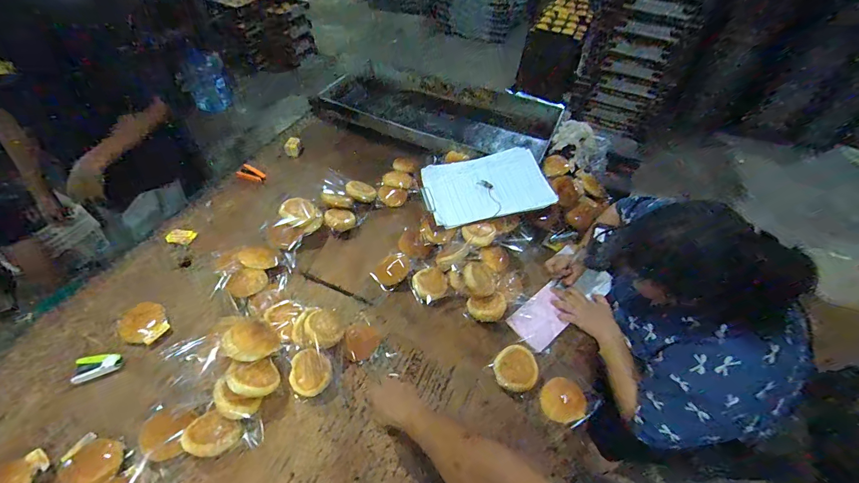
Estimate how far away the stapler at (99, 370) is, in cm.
75.9
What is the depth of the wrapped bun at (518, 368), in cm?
79.2
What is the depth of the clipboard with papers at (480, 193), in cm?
102.3
